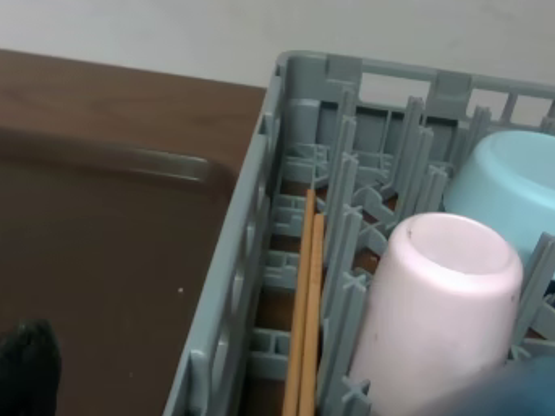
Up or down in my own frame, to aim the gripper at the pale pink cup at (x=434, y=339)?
down
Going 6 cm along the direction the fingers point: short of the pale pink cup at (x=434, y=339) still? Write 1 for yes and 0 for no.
1
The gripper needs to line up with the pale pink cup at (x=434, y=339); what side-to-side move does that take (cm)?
5.1 to the right
